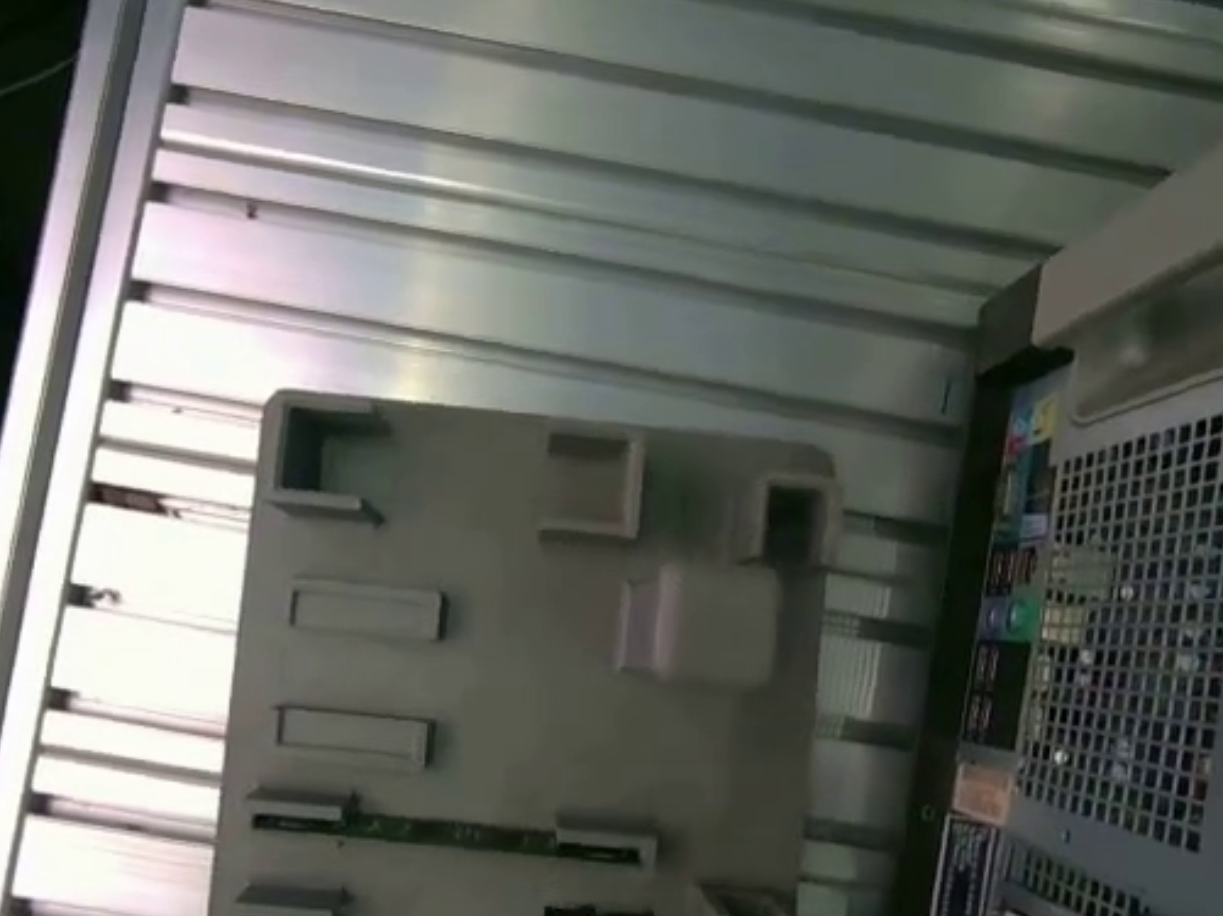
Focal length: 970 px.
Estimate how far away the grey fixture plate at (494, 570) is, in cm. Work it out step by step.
Real size ≈ 21.7 cm
Edge pixels: (234, 667), (815, 728)
Apparent size = sqrt((815 - 234)^2 + (728 - 667)^2) = 584 px
Depth = focal length * real size / apparent size = 970 * 21.7 / 584 = 36.0 cm
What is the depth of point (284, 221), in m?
0.375
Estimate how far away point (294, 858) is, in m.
0.353
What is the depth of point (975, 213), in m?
0.377
